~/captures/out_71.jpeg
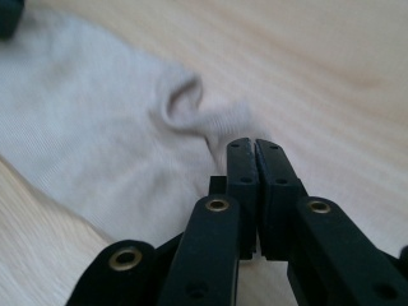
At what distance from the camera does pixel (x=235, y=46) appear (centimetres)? 15.0
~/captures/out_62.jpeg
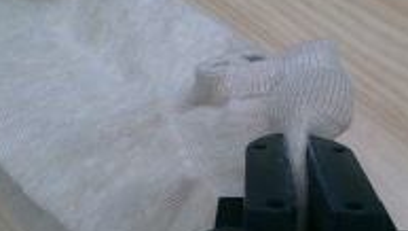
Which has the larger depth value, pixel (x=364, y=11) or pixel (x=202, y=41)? pixel (x=364, y=11)
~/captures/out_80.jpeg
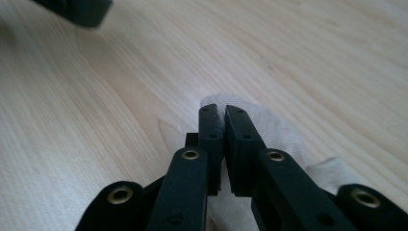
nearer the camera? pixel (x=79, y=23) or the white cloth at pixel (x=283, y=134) pixel (x=79, y=23)
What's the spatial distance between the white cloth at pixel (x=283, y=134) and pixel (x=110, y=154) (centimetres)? 11.4
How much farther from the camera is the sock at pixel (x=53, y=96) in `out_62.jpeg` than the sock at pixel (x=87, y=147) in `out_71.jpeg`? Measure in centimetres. 3.5
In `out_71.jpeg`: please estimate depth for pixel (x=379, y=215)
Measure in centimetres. 10.4
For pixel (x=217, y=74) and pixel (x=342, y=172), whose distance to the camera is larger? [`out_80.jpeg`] pixel (x=217, y=74)
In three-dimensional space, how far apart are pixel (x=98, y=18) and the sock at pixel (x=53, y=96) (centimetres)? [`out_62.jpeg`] 4.2
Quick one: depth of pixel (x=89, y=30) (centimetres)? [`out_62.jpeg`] 16.6
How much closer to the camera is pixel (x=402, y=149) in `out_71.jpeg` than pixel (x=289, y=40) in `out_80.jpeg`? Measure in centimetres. 9.0
